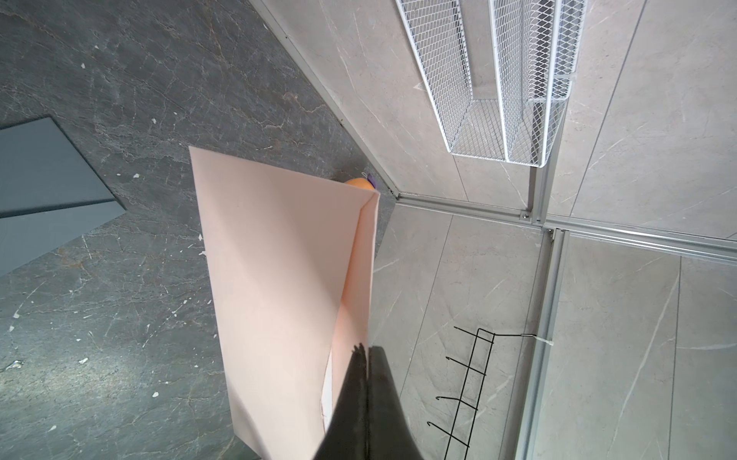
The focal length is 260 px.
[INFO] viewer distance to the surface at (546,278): 65.2 cm
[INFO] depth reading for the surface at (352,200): 9.3 cm
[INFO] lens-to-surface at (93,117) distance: 28.6 cm
